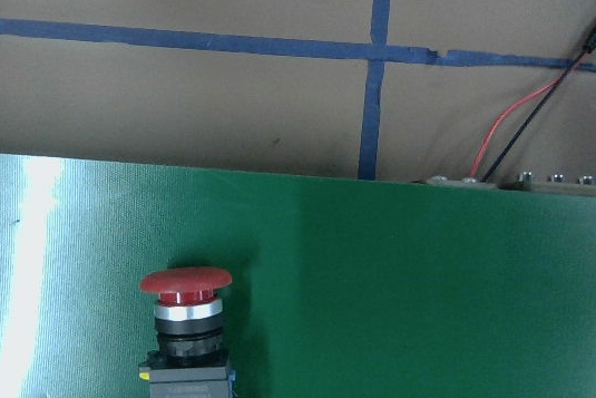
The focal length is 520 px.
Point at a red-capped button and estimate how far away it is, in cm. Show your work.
Location: (183, 287)
Edges: (140, 285), (225, 285)
Apparent span = 225 - 140 = 85 px
Actual span ≈ 3.6 cm
Depth = focal length · actual span / apparent span = 520 · 3.6 / 85 = 22.0 cm
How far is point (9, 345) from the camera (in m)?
0.243
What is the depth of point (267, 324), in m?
0.241
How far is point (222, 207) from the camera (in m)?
0.241
